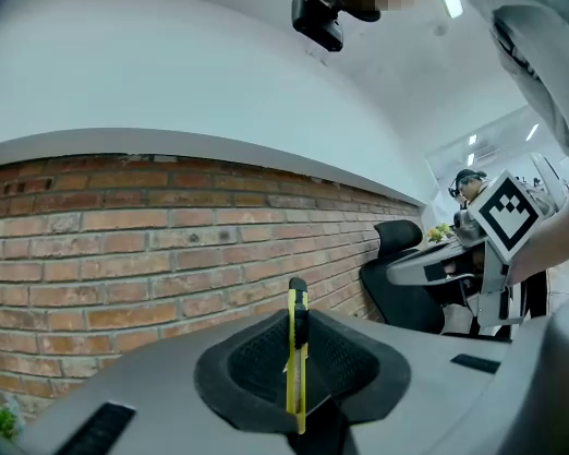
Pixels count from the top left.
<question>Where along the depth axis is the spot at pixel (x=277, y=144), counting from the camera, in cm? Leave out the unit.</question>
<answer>47.1</answer>
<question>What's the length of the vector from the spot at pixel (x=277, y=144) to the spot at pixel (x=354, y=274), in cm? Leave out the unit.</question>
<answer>64.7</answer>
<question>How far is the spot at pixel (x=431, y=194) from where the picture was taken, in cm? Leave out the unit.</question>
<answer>141.1</answer>
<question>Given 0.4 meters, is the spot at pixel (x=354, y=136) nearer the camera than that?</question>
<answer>No.</answer>
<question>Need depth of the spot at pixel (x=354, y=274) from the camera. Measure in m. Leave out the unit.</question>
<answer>0.726</answer>
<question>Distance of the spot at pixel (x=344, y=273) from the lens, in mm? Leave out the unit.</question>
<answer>692</answer>
